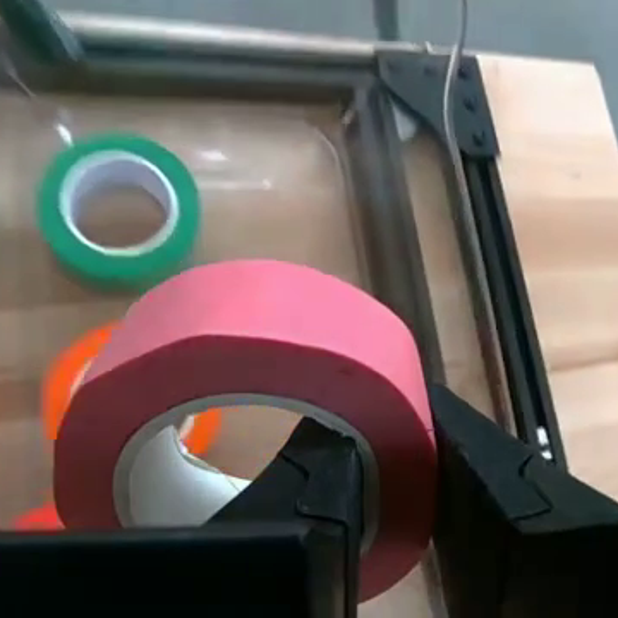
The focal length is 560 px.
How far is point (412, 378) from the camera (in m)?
0.088
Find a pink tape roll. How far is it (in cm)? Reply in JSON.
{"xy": [256, 327], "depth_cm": 7.7}
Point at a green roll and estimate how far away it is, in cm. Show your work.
Pixel: (109, 162)
Opposite edges: (38, 212), (199, 212)
Size in the image = 199 − 38 = 161 px
Actual size ≈ 6.0 cm
Depth = focal length × actual size ÷ size in the image = 560 × 6.0 ÷ 161 = 20.9 cm
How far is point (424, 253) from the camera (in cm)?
28.3
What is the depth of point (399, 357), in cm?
8.8
